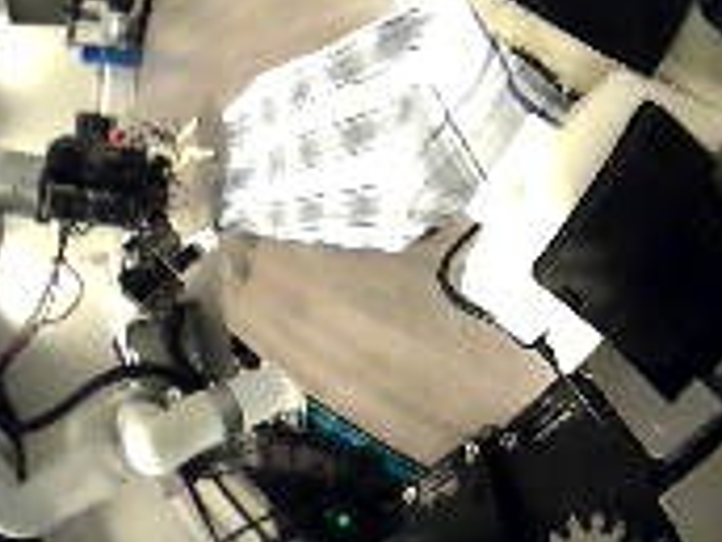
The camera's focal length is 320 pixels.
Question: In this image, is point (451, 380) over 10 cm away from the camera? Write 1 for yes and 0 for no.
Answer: 1

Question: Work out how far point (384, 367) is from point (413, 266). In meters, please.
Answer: Approx. 0.117 m

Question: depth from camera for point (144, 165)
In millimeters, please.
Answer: Approx. 306 mm

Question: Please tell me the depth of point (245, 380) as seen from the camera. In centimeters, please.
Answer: Approx. 56.2 cm

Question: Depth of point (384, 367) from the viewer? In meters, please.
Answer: Approx. 0.322 m

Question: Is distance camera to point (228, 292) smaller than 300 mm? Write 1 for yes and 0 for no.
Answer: 0

